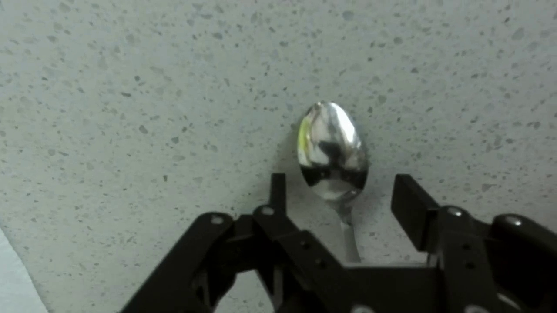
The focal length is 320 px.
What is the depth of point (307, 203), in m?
0.18
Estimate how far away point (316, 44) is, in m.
0.14
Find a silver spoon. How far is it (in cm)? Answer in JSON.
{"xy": [333, 151], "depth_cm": 15.5}
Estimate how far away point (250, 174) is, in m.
0.17
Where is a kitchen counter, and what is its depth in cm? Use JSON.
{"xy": [130, 65], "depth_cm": 14.5}
